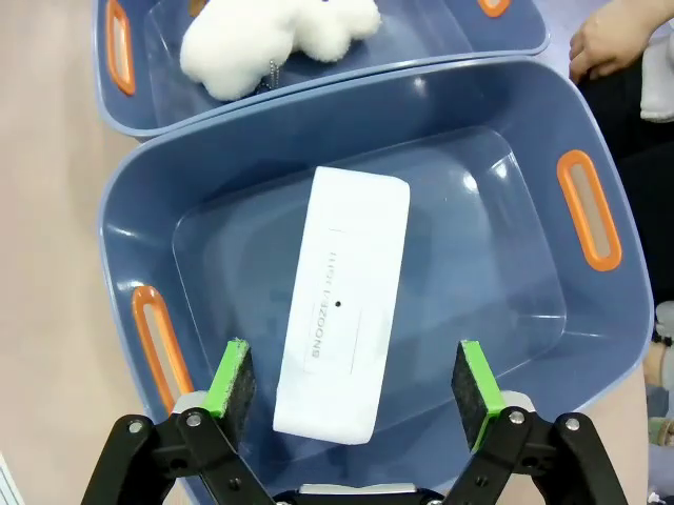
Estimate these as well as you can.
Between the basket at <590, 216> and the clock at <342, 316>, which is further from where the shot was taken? The basket
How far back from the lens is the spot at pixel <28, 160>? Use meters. 0.244 m
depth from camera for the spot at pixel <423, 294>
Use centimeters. 25.3 cm
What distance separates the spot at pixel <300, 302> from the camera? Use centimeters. 16.8 cm
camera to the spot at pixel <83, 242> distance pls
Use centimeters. 24.2 cm
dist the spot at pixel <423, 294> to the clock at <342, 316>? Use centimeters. 10.2 cm
